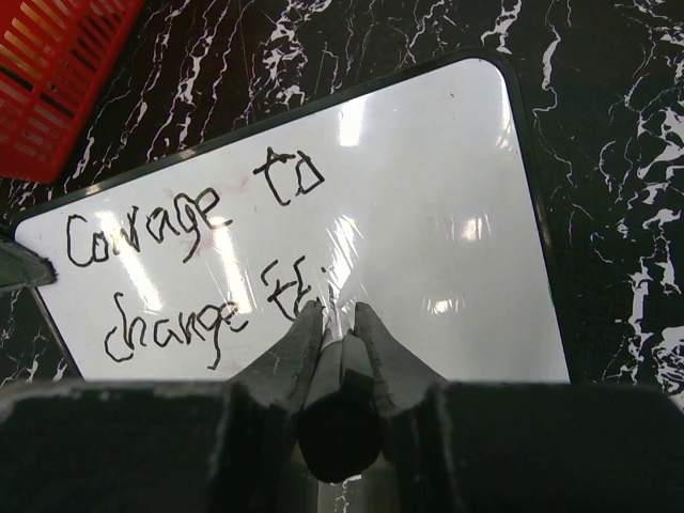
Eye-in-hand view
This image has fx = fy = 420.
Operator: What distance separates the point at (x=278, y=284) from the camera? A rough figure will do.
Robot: About 23 cm
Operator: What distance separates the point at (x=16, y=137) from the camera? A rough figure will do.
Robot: About 40 cm
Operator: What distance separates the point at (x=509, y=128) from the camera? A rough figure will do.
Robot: About 19 cm
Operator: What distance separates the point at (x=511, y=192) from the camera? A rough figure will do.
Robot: About 19 cm
